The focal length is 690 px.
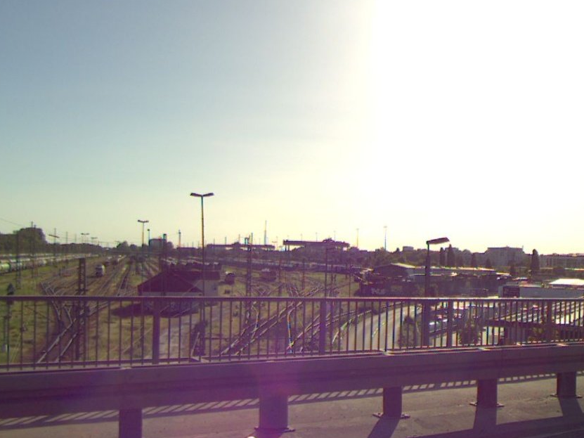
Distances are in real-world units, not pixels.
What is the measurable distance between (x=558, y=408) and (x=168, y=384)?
4381 mm

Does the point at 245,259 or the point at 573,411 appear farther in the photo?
the point at 245,259

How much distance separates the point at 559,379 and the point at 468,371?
1.78 metres

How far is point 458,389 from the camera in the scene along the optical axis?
7.89 meters

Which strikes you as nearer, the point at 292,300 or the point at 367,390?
the point at 367,390

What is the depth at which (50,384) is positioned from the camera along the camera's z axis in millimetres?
5206

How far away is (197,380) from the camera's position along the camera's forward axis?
225 inches

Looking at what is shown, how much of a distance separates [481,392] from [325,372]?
2216 millimetres

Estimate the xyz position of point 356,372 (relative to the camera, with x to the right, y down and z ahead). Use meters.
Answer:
(0.62, 1.39, 6.41)

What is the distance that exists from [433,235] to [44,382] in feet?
65.5

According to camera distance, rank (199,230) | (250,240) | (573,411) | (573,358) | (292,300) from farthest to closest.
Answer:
(250,240) > (199,230) > (292,300) > (573,358) > (573,411)

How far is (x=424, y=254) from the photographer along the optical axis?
24052 mm

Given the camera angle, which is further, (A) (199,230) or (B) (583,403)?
(A) (199,230)

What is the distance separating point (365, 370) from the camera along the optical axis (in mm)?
6479

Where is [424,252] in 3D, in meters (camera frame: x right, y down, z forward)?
(4.69, 1.14, 24.03)

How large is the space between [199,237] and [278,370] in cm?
2795

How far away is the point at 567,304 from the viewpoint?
12.4 m

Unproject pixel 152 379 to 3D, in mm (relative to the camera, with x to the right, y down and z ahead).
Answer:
(-1101, 1240, 5547)

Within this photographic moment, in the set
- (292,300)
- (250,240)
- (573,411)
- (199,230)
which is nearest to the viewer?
(573,411)

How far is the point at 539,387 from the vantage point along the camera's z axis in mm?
8291

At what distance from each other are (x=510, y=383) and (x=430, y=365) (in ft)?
7.83

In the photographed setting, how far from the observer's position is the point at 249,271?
6065 cm

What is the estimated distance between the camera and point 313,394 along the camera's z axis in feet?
24.7
